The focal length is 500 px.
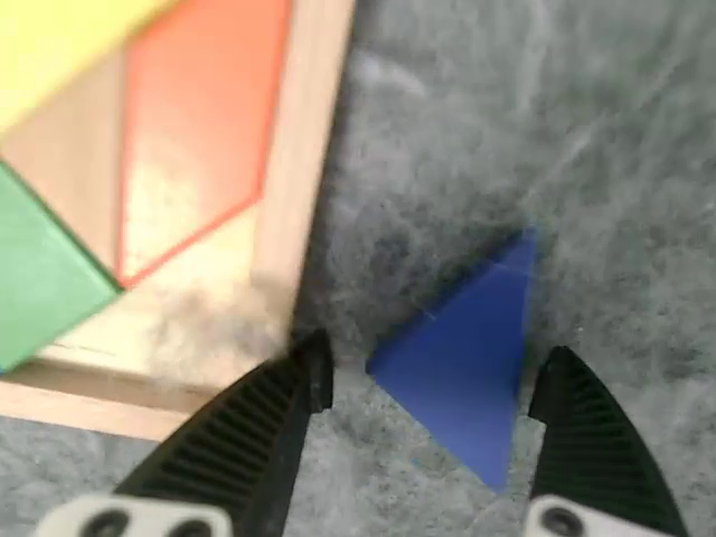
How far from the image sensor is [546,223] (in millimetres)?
110

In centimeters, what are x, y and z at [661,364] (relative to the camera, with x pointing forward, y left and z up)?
(12.2, -7.1, -2.3)

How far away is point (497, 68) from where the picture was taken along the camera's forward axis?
9.9cm

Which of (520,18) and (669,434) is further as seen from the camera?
(669,434)

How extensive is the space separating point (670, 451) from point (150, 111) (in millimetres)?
146

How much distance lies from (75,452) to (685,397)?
0.511ft

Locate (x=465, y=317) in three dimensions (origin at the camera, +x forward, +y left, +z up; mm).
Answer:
(114, -22, -11)

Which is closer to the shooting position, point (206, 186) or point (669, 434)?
point (206, 186)

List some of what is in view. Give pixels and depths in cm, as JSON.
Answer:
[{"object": "square wooden tray", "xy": [308, 157], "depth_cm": 9.7}, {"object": "blue triangle", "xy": [464, 370], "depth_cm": 11.9}, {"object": "grey felt counter", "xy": [582, 134], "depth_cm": 10.3}]

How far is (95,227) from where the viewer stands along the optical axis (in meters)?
0.103

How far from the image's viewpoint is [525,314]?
114 mm

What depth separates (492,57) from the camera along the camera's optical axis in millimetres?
99

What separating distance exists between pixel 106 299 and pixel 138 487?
0.145 feet

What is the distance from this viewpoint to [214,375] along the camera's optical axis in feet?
0.392

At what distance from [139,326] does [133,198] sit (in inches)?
1.20

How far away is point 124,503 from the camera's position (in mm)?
73

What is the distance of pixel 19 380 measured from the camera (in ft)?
0.379
